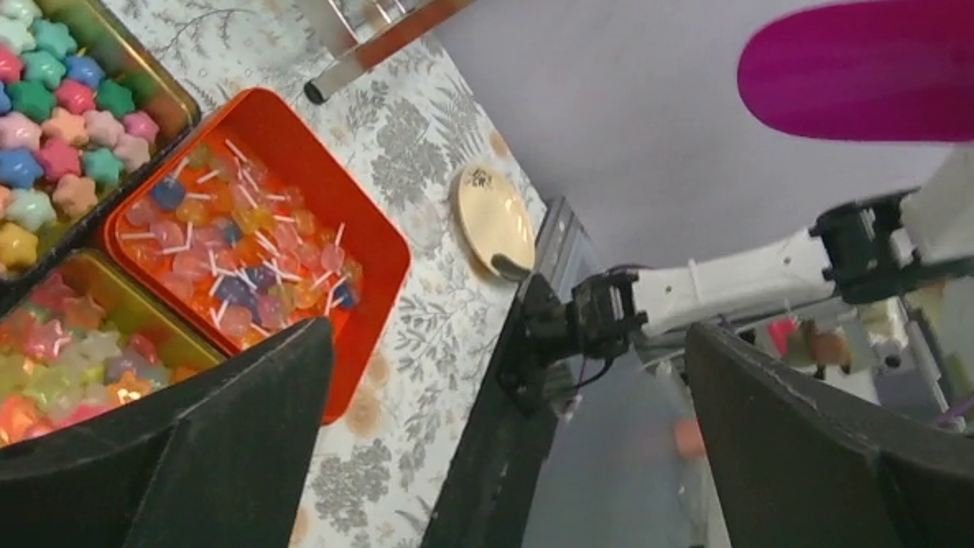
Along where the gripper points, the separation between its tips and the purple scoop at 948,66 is 136 mm.
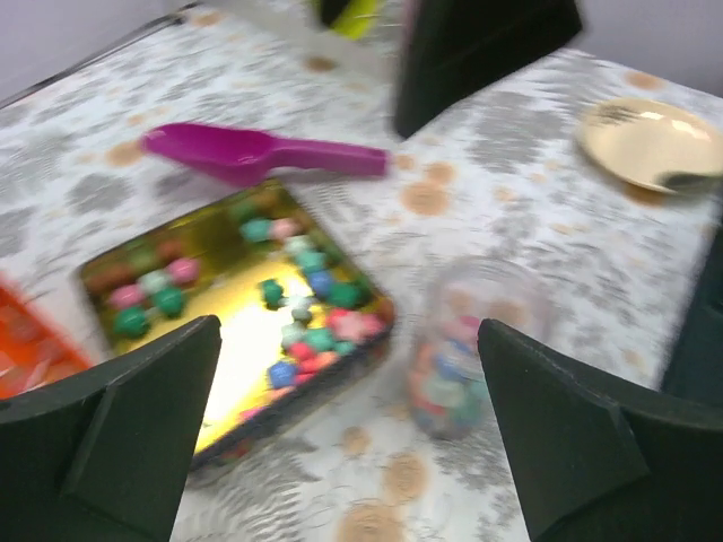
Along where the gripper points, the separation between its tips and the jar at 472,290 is 62 mm.
